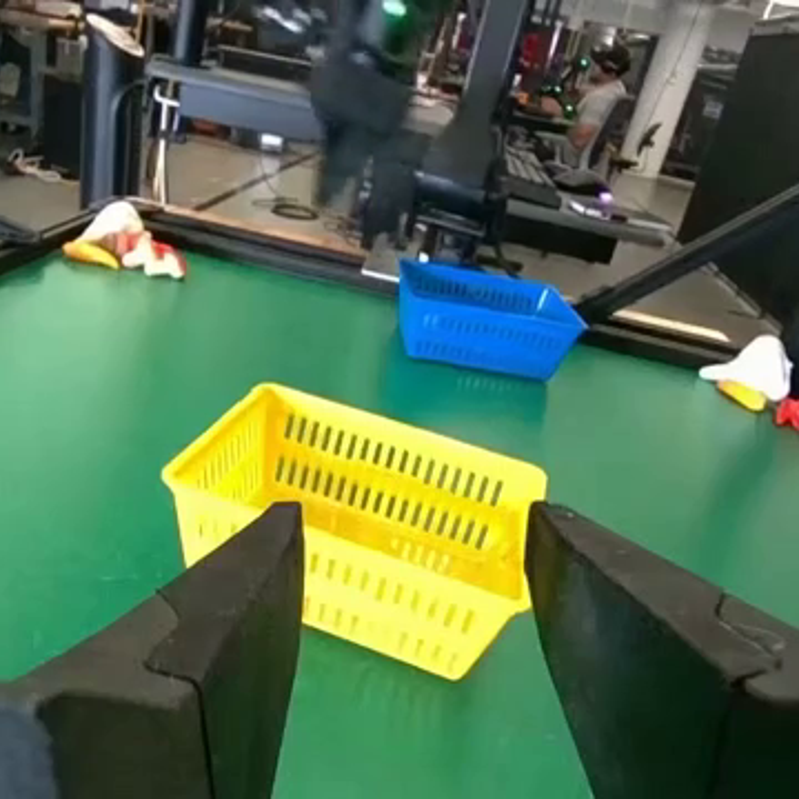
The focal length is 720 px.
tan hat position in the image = not found
